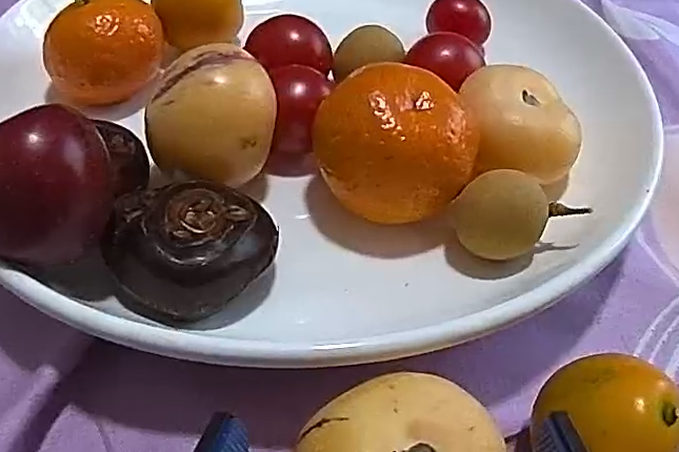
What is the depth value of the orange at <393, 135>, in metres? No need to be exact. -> 0.17 metres
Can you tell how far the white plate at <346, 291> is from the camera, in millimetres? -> 183 millimetres
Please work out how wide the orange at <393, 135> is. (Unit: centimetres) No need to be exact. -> 5 centimetres
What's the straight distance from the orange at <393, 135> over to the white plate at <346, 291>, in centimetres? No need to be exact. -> 5 centimetres
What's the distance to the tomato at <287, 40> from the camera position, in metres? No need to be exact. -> 0.22 metres
